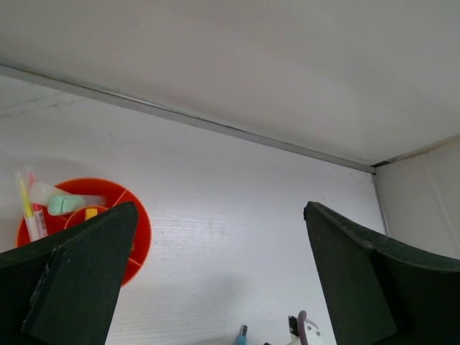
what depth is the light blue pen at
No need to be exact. 50 cm.
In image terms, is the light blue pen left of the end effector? No.
